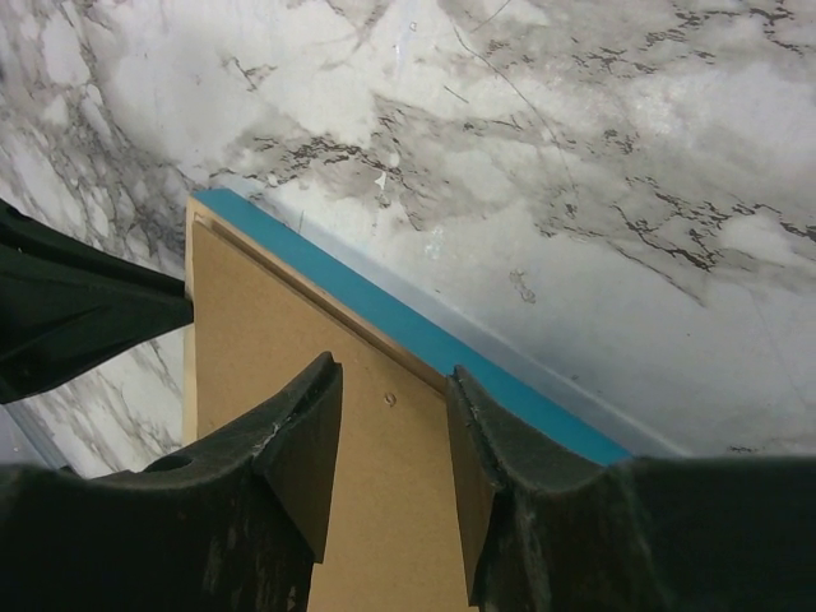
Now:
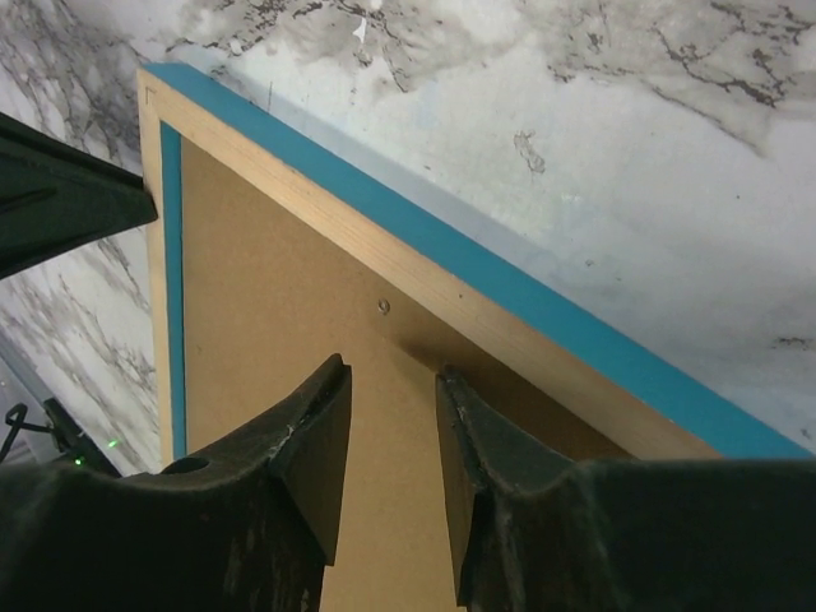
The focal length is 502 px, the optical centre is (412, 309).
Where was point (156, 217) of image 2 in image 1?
[193, 318]
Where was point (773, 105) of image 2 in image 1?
[707, 269]
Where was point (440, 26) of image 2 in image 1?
[447, 184]
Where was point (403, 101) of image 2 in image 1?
[417, 237]
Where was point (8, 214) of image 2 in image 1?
[71, 321]
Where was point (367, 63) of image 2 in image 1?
[386, 205]
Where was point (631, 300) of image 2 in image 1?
[611, 409]
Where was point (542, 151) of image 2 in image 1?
[532, 286]
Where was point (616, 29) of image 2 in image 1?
[586, 203]
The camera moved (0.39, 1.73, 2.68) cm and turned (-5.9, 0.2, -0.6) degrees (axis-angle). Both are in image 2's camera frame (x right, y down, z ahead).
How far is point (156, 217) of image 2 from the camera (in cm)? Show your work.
Same point in image 1: (193, 318)
Lens distortion: small
Corrected for the turn = (193, 318) rotated by (5.9, -0.2, 0.6) degrees = (190, 264)
Shift in y = 264 - 217 = 47 px
Pixels from centre = 264 - 309 = -45 px
Depth = (focal length * move down - pixels from centre * move ahead) / shift = (502 * 1.73 - (-45) * 2.68) / 47 = (868.46 - (-120.6)) / 47 = 989.06 / 47 = 21.0 cm
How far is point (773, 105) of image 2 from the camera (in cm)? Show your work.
Same point in image 1: (707, 269)
Lens distortion: small
Corrected for the turn = (707, 269) rotated by (5.9, -0.2, 0.6) degrees = (709, 220)
Shift in y = 220 - 105 = 115 px
Pixels from centre = 220 - 309 = -89 px
Depth = (focal length * move down - pixels from centre * move ahead) / shift = (502 * 1.73 - (-89) * 2.68) / 115 = (868.46 - (-238.52)) / 115 = 1106.98 / 115 = 9.6 cm
